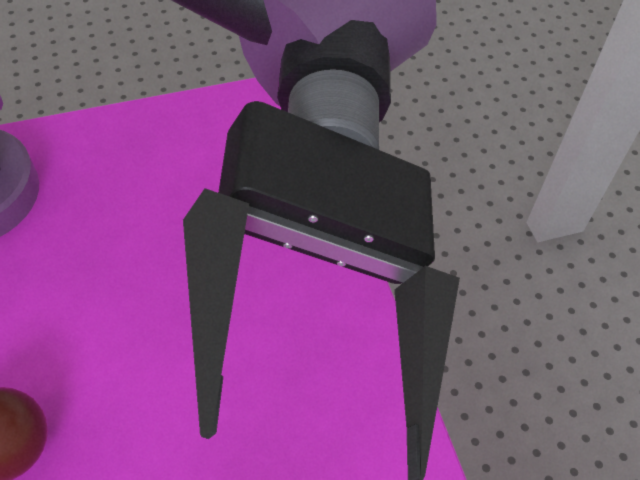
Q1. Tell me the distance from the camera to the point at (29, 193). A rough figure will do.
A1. The estimated depth of the point at (29, 193) from the camera is 662 mm.

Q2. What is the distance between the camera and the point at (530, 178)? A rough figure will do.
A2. The point at (530, 178) is at a depth of 1617 mm.

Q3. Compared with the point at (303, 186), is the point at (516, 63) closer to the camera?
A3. no

